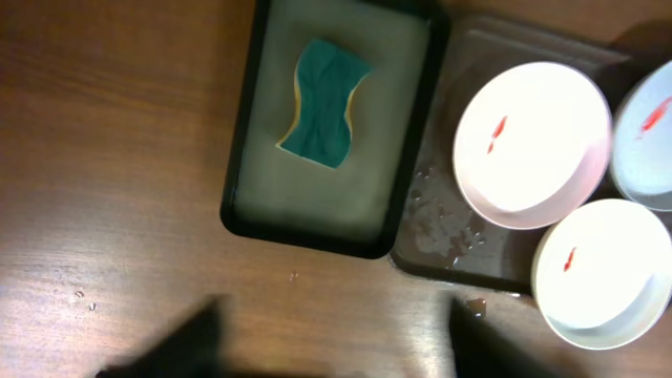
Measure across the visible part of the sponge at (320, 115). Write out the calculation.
Real size ≈ 11.5 cm
Endpoints: (309, 160), (339, 46)
Size in pixels = √((339 − 309)² + (160 − 46)²) = 118 px
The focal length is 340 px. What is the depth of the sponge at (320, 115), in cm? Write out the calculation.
Distance from the camera = focal length × real size ÷ size in pixels = 340 × 11.5 ÷ 118 = 33.1 cm
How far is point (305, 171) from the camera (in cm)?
38.0
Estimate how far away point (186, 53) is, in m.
0.350
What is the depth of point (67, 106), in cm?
34.7
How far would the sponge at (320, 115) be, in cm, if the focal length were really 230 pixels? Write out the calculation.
Distance from the camera = focal length × real size ÷ size in pixels = 230 × 11.5 ÷ 118 = 22.4 cm
